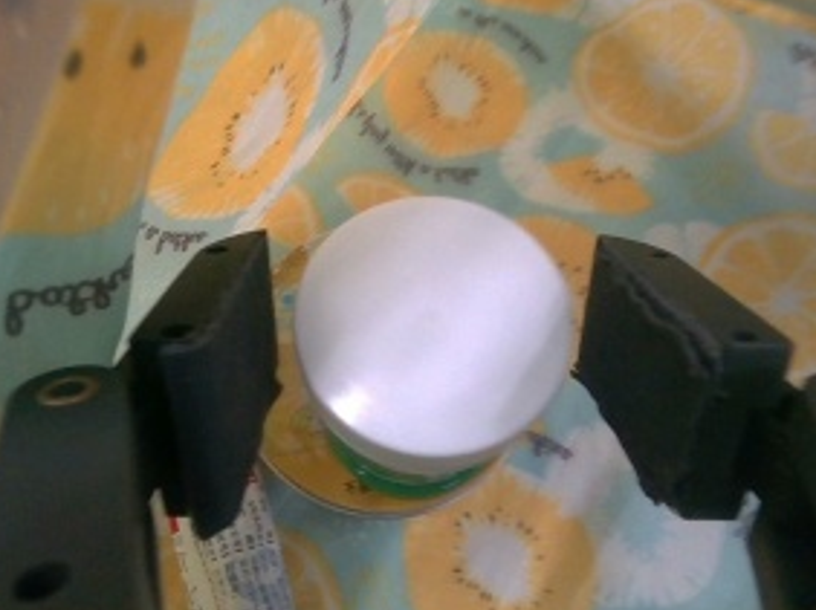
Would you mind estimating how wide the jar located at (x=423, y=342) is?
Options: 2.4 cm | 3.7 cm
3.7 cm
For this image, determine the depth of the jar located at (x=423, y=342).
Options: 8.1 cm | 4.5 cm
8.1 cm
